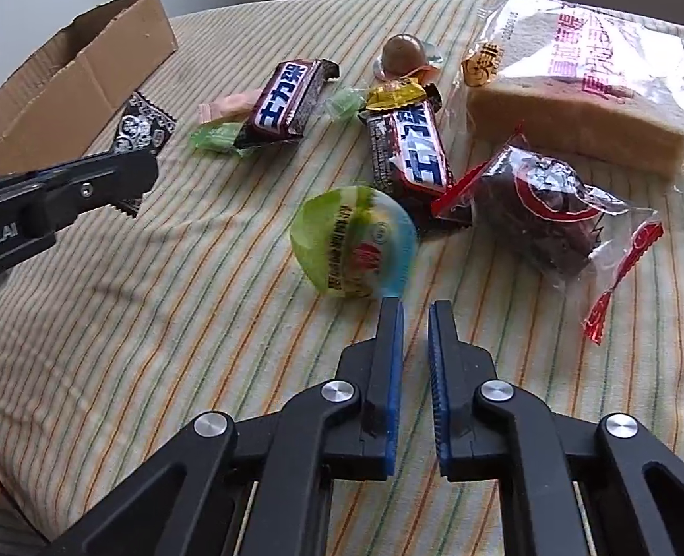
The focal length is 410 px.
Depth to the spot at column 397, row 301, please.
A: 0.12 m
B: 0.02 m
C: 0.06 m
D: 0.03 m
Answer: A
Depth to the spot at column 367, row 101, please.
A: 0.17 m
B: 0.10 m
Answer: A
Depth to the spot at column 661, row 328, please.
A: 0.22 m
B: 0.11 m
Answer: B
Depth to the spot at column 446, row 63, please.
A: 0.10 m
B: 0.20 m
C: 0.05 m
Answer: B
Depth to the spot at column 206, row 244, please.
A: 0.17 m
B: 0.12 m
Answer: A
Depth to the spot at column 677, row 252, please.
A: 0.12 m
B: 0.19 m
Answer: A
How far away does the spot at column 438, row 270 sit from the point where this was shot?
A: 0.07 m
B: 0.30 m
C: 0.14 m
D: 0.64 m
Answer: C
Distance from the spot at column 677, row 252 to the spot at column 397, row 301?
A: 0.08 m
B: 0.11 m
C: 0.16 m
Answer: B
